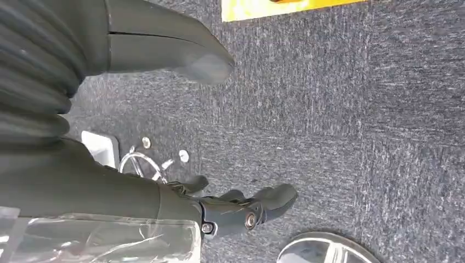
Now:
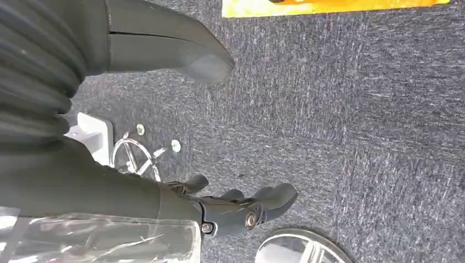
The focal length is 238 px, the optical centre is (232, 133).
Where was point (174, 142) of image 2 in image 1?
[181, 152]
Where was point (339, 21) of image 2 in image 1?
[344, 13]
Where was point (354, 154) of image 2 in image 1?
[372, 148]
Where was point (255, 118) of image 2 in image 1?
[264, 120]
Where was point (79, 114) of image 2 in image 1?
[83, 132]
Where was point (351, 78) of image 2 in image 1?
[362, 70]
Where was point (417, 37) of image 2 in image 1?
[428, 21]
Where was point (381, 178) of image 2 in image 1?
[404, 170]
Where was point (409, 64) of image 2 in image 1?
[422, 49]
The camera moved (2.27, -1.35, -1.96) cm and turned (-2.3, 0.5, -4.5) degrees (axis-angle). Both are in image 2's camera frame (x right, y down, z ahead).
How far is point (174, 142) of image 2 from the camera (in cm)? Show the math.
Same point in image 1: (181, 152)
Lens distortion: small
With the camera's turn undone = (181, 152) rotated by (2.3, -0.5, 4.5) degrees = (178, 138)
Disparity in x = 178 − 174 = 4 px, too small to triangulate
Estimated depth ≈ 92.8 cm
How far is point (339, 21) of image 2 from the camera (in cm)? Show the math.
Same point in image 1: (344, 13)
Lens distortion: small
With the camera's turn undone = (344, 13) rotated by (2.3, -0.5, 4.5) degrees = (353, 11)
Disparity in x = 353 − 339 = 14 px
Pixels from centre = 353 − 232 = 121 px
Depth = (focal length × move right − pixels from centre × move ahead) ÷ disparity = (238 × 2.27 − 121 × (-1.96)) ÷ 14 = (540.26 − (-237.16)) ÷ 14 = 777.42 ÷ 14 = 55.5 cm
